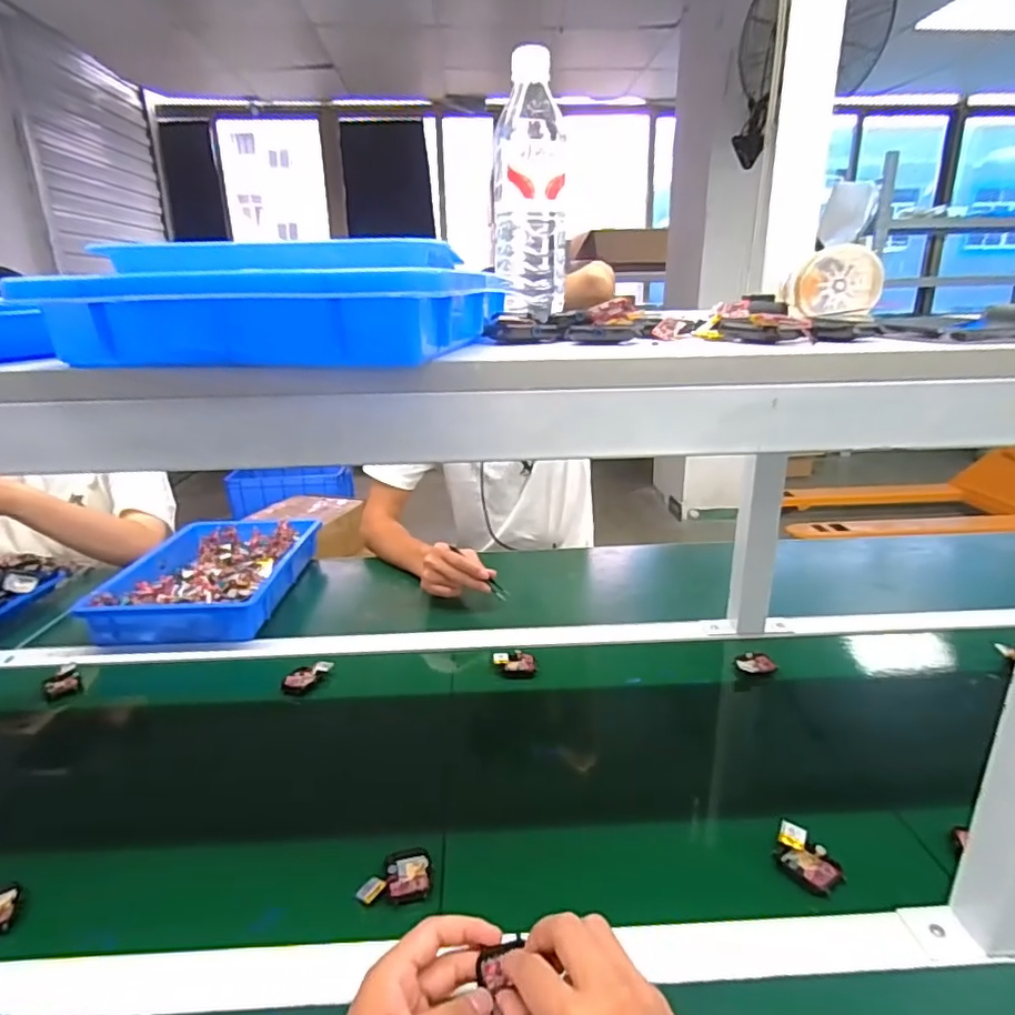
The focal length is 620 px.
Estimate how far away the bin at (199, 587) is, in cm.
101.3
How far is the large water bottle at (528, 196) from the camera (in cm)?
52.7
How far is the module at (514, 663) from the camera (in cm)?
79.8
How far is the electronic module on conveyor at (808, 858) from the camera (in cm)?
51.6
